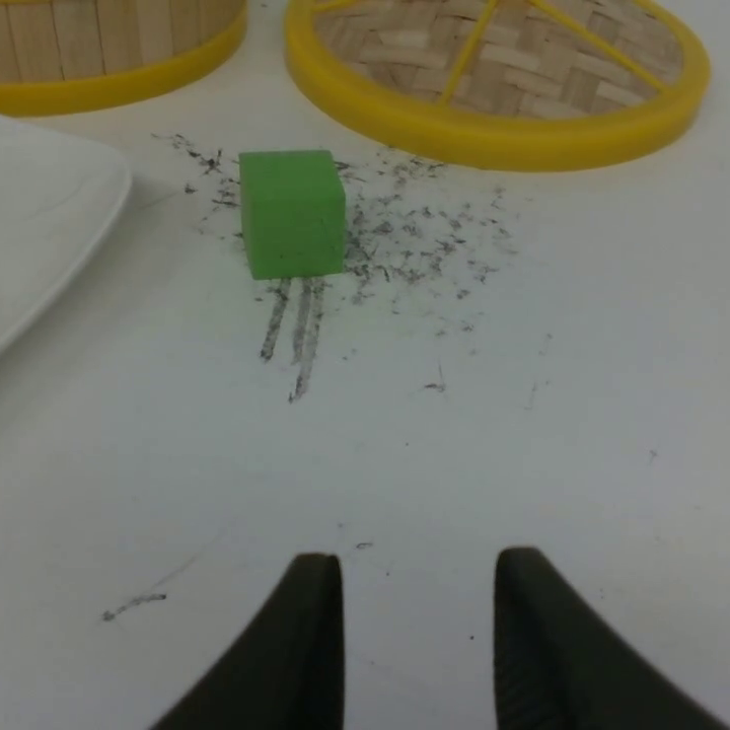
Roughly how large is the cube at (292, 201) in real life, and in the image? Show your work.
True size: about 4.7 cm
Endpoints: (291, 151), (296, 277)
Apparent size = sqrt((296 - 291)^2 + (277 - 151)^2) = 126 px
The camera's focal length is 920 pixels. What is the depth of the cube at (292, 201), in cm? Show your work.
Distance = focal length * true size / apparent size = 920 * 4.7 / 126 = 34.3 cm
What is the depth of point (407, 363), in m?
0.317
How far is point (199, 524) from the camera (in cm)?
26.1
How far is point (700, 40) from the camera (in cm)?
53.4
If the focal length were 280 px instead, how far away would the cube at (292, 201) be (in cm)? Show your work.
Distance = focal length * true size / apparent size = 280 * 4.7 / 126 = 10.4 cm
